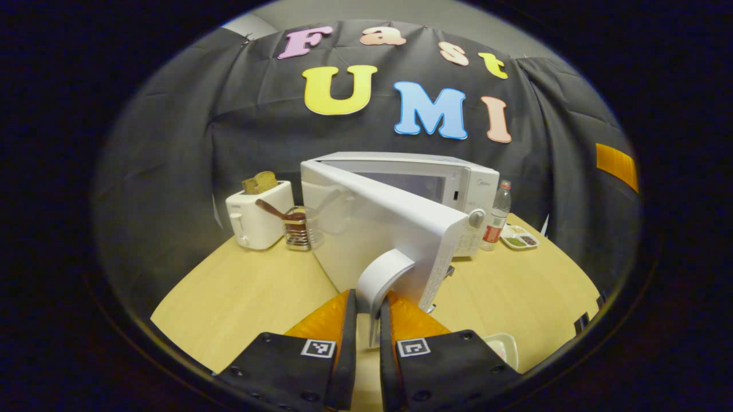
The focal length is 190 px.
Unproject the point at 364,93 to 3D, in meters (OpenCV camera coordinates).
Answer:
(-0.015, -0.607, 0.684)

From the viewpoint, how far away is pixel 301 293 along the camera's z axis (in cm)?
33.8

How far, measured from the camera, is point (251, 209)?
0.419 meters

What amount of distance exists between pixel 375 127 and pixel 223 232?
3.410 feet

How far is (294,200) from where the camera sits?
0.823m

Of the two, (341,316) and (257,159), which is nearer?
(341,316)

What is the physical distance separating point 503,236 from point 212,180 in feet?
4.489

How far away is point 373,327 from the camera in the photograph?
0.383 feet

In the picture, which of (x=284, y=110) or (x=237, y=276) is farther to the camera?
(x=284, y=110)

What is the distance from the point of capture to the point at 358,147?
0.801 metres

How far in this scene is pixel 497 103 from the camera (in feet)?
2.130

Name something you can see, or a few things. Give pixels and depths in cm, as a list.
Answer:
- door handle (383, 280): 11.3 cm

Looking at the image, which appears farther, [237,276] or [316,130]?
[316,130]

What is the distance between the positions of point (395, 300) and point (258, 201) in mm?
387

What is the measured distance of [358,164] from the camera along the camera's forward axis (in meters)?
0.369

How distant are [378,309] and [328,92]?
2.992 feet

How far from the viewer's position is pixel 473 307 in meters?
0.278

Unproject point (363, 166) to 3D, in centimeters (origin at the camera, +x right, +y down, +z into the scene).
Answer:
(-0.8, -10.2, 36.9)
